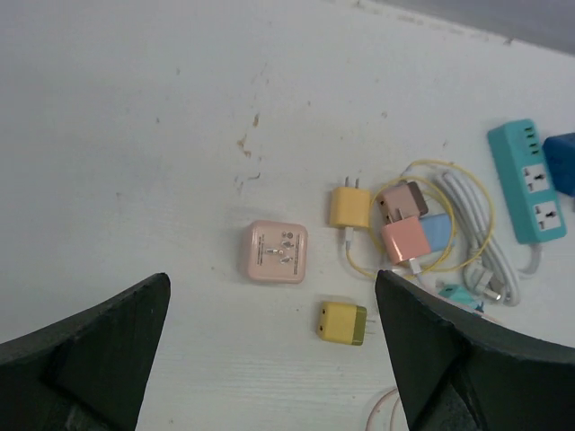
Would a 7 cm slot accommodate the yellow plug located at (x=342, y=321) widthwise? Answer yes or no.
yes
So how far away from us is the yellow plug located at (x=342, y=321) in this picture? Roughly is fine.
36 cm
